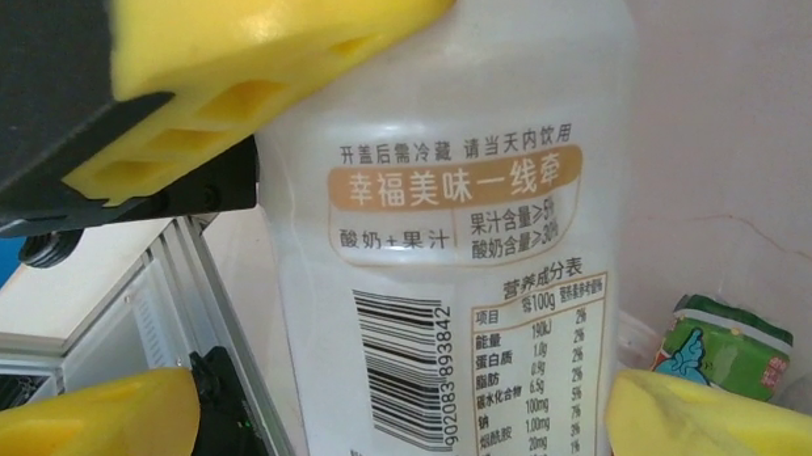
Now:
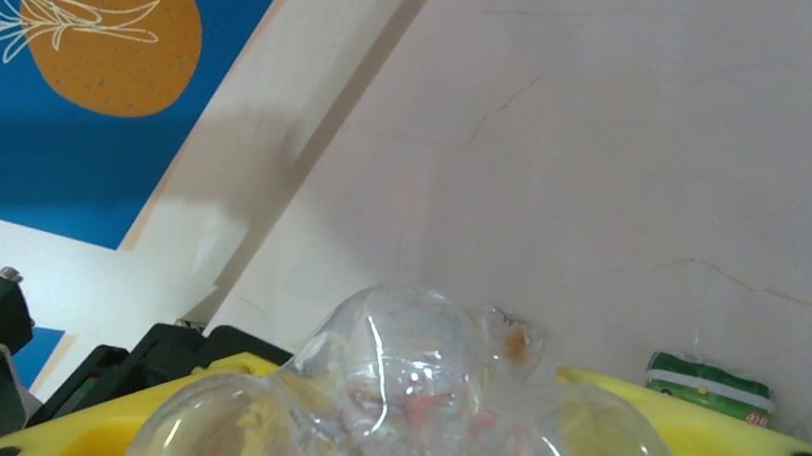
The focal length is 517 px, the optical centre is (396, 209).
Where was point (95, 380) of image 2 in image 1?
moved
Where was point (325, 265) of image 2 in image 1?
hidden
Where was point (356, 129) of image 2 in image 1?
hidden
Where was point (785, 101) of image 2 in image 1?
out of view
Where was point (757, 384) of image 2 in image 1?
[784, 332]
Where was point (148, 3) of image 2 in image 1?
out of view
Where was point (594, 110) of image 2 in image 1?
[653, 58]
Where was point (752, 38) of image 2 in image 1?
out of view
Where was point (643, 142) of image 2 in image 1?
[699, 96]
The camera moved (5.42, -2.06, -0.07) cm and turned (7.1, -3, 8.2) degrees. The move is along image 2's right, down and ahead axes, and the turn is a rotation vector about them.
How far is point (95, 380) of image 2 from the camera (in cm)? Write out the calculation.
Match in image 1: it moved, so can't triangulate
Depth ≈ 17.3 cm
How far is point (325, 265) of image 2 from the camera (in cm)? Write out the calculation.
Match in image 1: hidden, so can't triangulate
Depth ≈ 56.4 cm
